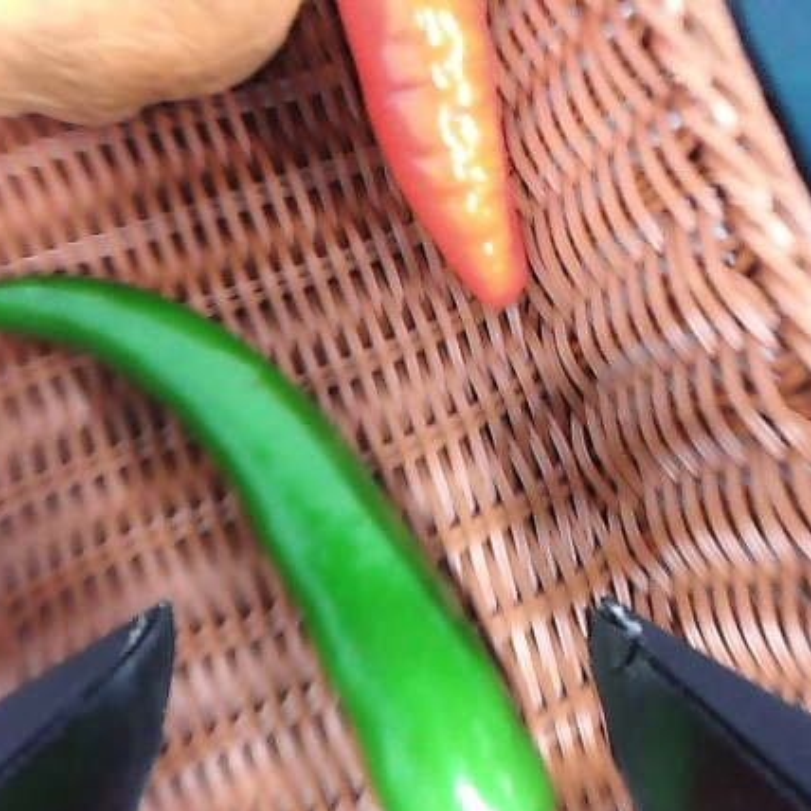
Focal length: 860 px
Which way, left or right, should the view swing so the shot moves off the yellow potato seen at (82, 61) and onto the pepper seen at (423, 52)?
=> right
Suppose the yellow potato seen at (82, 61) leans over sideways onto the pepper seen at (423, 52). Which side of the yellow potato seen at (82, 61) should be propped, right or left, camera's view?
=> right
